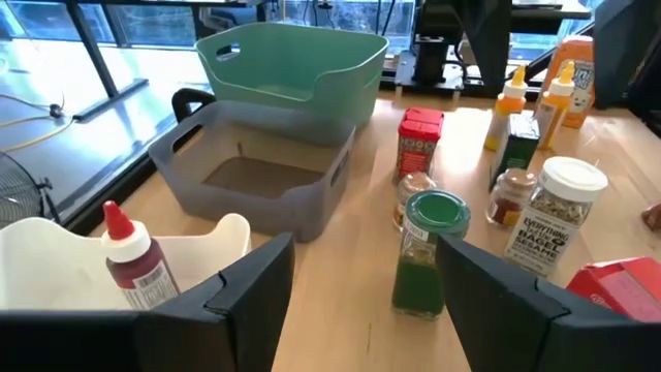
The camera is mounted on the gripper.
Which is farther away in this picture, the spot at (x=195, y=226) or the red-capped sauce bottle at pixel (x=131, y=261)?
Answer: spot at (x=195, y=226)
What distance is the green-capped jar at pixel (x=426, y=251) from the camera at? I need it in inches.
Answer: 9.0
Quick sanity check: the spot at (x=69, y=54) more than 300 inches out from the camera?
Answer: No.
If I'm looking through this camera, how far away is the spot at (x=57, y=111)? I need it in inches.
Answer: 98.7
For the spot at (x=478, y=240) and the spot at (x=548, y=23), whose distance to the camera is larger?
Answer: spot at (x=548, y=23)
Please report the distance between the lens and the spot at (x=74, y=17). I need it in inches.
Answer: 89.3
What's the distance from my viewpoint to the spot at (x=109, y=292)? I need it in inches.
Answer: 11.8
